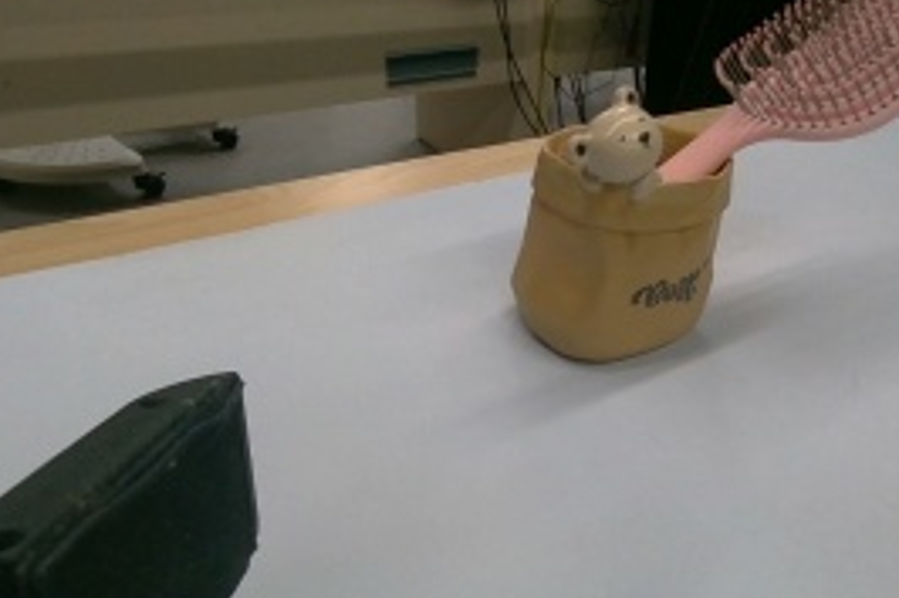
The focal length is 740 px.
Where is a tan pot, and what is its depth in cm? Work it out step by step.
Pixel: (613, 258)
Opposite edges: (525, 232), (710, 273)
Apparent span = √((710 - 525)² + (273 - 232)²) = 189 px
True span ≈ 7.7 cm
Depth = focal length · true span / apparent span = 740 · 7.7 / 189 = 30.1 cm
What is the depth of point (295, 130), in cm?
219.8
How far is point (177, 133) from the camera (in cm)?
204.8
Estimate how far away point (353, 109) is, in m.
2.368
